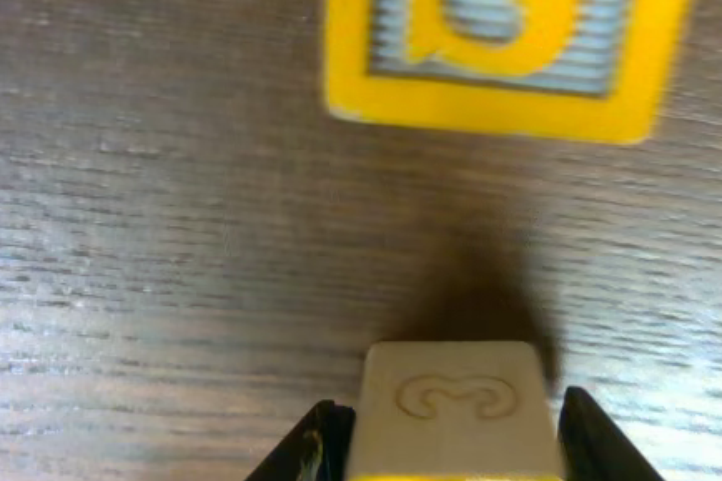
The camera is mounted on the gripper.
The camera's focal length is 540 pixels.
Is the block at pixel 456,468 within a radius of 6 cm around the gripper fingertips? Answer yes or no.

yes

